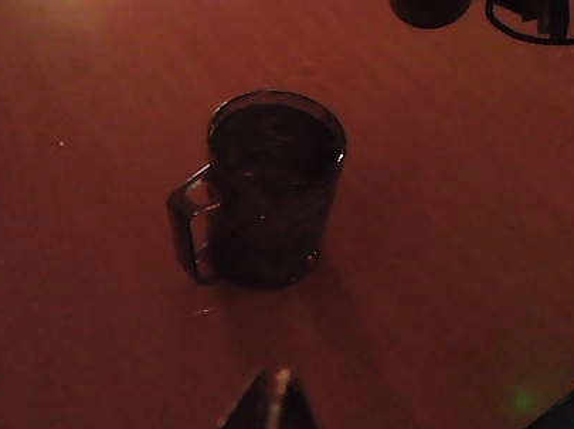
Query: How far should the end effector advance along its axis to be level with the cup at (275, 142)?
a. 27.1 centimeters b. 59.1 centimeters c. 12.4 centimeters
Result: a.
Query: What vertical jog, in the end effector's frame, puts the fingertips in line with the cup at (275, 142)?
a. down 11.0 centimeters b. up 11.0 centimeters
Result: a.
